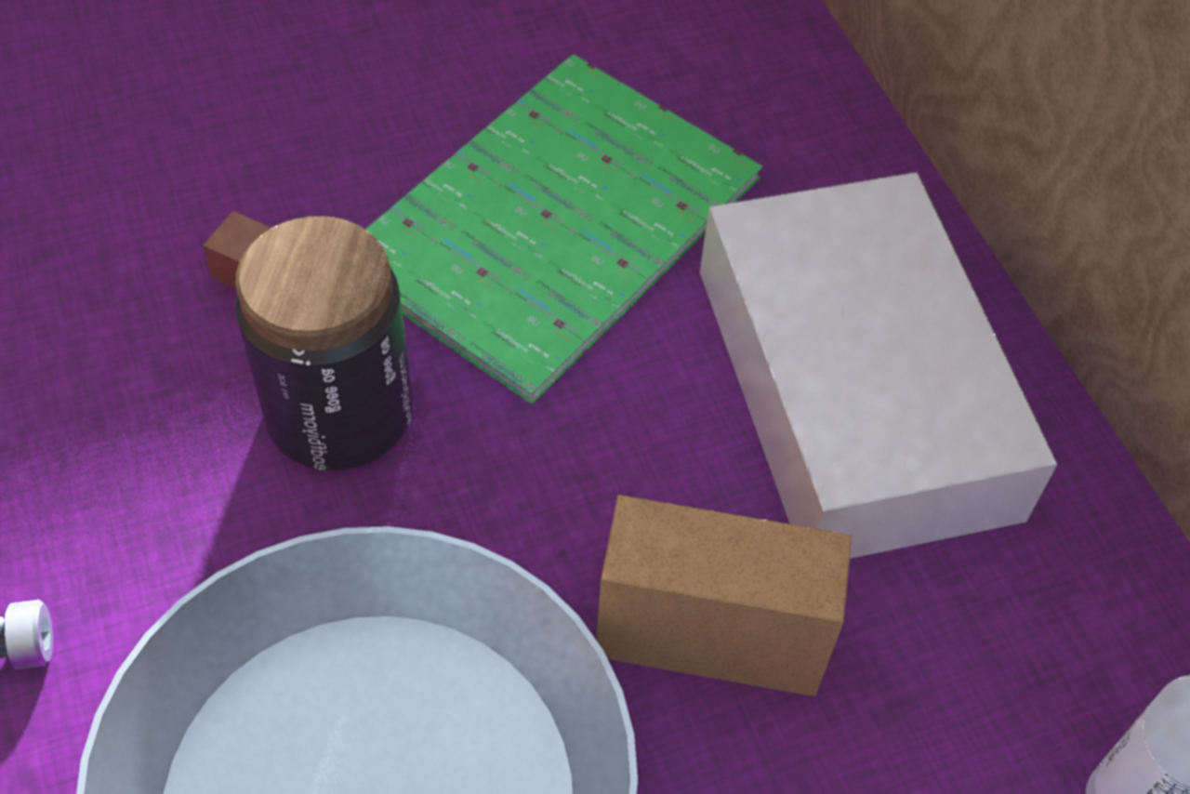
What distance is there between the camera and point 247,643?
0.73 m

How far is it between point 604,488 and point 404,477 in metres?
0.10

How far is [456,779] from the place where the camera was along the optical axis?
2.305ft

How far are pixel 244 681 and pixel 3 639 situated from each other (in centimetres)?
11.3

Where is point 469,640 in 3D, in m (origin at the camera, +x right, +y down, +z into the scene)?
(-0.061, 0.118, 0.742)

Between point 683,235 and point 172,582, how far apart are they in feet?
1.12

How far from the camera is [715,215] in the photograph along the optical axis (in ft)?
2.71

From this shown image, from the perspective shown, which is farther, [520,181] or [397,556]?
[520,181]

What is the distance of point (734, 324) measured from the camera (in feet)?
2.70

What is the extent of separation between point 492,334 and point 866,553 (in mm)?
233

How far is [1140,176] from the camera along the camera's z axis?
2.431 feet

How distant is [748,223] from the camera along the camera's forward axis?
0.82 metres

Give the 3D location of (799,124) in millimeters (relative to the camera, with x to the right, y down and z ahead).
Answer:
(127, -169, 948)

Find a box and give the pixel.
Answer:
[721, 595]

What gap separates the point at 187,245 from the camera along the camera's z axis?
0.88m

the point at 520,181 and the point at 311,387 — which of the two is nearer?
the point at 311,387

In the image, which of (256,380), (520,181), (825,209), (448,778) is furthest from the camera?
(520,181)

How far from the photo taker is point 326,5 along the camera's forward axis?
994 mm

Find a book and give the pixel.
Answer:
(554,223)
